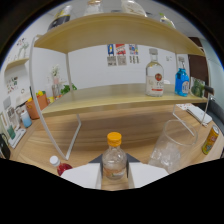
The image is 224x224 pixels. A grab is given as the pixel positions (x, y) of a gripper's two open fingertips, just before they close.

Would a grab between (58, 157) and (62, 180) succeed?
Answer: Yes

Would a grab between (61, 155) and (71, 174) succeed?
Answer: No

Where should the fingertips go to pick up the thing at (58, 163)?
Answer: [[55, 174], [68, 162]]

